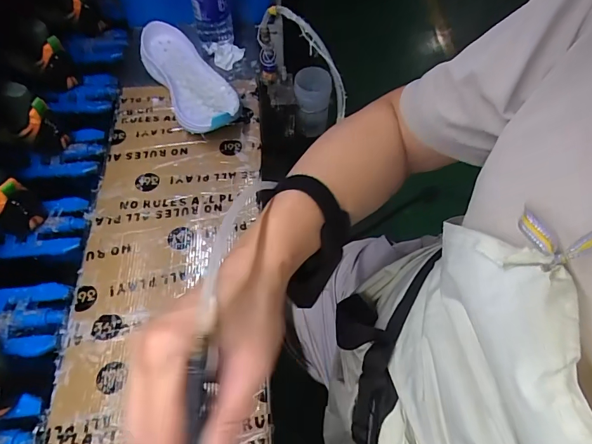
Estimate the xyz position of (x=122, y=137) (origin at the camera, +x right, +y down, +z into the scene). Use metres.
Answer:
(-0.280, -0.136, 0.634)

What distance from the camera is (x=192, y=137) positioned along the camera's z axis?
0.625 metres

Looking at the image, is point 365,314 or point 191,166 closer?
point 365,314

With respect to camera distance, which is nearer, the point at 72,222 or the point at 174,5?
the point at 72,222

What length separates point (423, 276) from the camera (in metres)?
0.397

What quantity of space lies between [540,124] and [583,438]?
16.5cm

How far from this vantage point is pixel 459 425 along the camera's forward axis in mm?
258

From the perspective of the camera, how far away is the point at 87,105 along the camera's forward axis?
29.31 inches

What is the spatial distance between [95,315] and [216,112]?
0.346m

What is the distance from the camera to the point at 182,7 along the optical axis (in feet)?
2.330

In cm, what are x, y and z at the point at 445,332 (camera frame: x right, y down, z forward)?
(11.2, 8.3, 29.3)

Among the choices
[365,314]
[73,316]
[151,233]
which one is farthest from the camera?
[151,233]

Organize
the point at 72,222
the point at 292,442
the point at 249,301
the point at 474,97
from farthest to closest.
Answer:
the point at 292,442, the point at 72,222, the point at 474,97, the point at 249,301

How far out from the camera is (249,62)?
0.738 m

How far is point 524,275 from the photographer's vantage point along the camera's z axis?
0.209m

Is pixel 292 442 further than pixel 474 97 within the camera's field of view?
Yes

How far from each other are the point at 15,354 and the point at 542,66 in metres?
0.616

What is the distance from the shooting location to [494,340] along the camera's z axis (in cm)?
21.5

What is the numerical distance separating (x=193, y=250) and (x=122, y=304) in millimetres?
109

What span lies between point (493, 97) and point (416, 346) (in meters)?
0.197

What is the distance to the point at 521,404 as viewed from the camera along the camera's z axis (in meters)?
0.193

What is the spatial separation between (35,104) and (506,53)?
0.618m

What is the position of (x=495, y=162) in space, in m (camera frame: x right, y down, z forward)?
(0.134, -0.040, 0.264)
